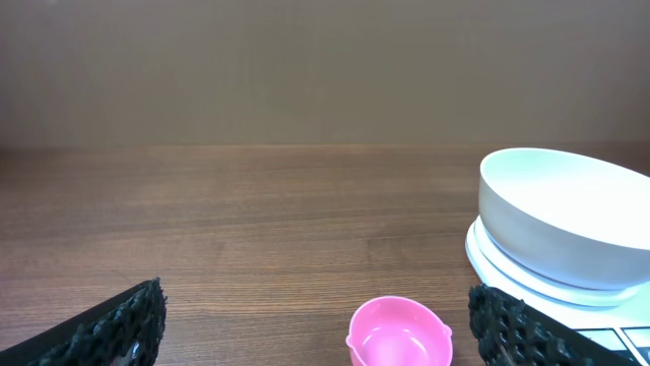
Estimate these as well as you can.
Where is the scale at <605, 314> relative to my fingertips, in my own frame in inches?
Right by 9.1 inches, down by 5.6 inches, forward by 4.8 inches.
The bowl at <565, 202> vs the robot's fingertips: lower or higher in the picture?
Higher.
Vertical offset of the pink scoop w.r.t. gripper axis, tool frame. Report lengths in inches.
Down by 6.3 inches.
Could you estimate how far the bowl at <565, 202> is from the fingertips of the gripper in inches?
14.5 inches.
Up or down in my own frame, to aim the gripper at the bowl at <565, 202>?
Down.
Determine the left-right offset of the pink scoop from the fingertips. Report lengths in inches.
Right by 2.5 inches.
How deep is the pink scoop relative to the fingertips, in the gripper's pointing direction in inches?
4.6 inches.
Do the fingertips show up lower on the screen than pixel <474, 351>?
No.
